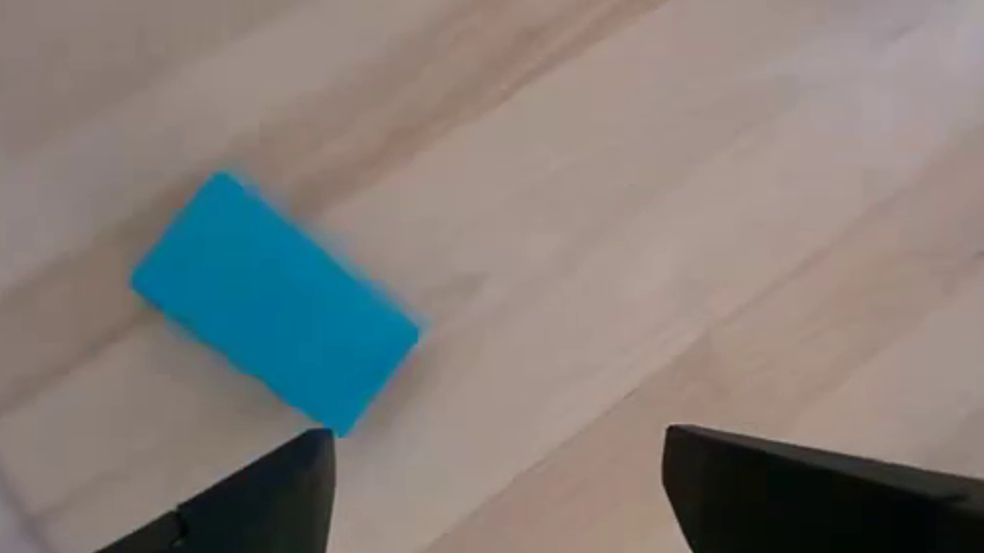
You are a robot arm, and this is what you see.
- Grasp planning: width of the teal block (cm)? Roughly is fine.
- 3 cm
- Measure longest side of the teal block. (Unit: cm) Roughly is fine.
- 6 cm
